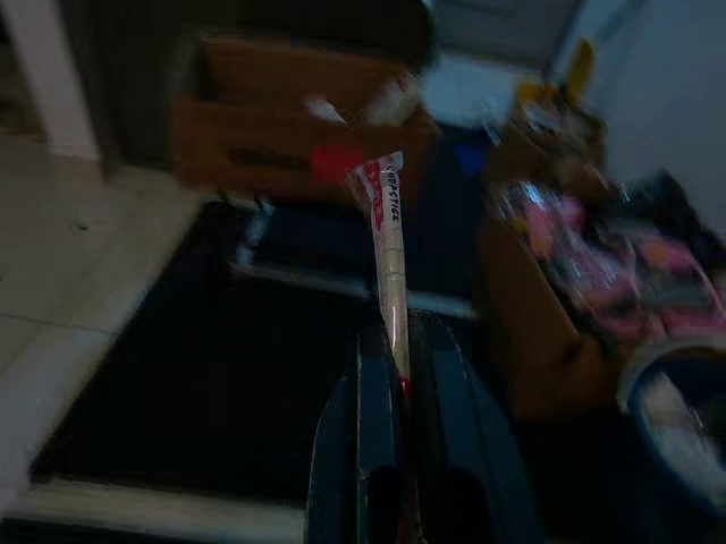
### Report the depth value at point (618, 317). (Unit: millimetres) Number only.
841

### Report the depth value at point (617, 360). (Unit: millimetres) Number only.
783

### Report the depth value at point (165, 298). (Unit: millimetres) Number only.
1107

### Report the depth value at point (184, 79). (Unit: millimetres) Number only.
798

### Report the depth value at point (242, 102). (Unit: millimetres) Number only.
1018

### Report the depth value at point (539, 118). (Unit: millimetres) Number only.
1459

